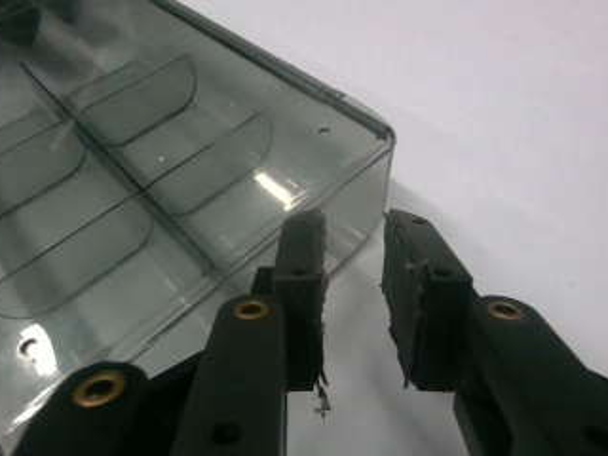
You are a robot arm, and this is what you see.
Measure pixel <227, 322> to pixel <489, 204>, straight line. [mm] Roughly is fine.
roughly 133 millimetres
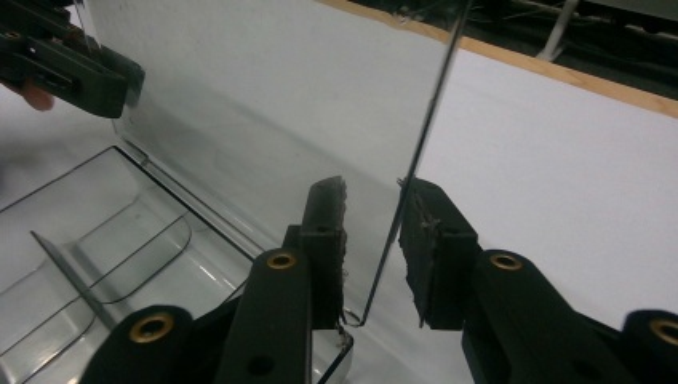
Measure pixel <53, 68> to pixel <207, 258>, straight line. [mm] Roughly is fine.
roughly 122 millimetres
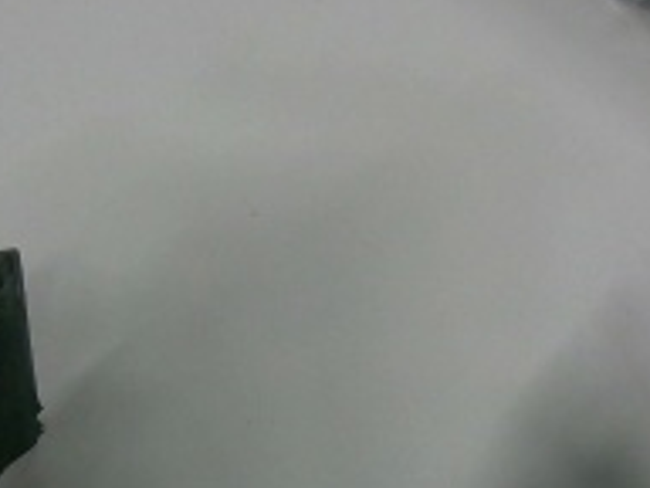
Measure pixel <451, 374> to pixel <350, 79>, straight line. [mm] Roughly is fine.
roughly 61 millimetres
